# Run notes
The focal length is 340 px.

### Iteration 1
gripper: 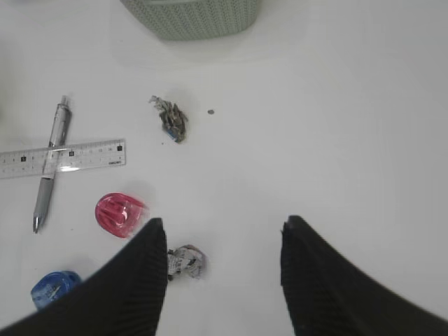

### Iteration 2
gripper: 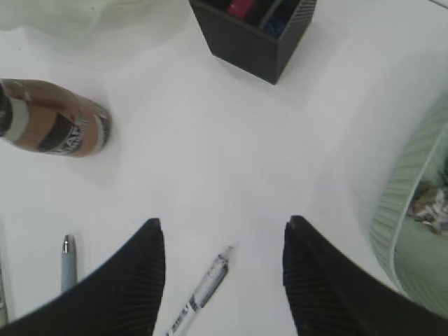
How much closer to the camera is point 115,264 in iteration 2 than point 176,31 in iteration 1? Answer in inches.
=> 10.7 inches
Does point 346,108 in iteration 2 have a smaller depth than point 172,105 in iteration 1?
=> yes
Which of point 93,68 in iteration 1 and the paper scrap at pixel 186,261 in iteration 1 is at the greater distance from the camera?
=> point 93,68 in iteration 1
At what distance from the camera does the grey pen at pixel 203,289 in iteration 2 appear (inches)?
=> 12.4 inches
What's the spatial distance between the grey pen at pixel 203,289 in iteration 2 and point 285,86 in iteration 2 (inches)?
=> 7.9 inches
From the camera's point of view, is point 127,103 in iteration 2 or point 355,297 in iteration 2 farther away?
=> point 127,103 in iteration 2
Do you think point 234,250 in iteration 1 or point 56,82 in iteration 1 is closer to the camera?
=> point 234,250 in iteration 1
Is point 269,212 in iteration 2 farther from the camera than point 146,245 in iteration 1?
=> yes
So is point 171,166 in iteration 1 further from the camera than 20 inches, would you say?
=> no
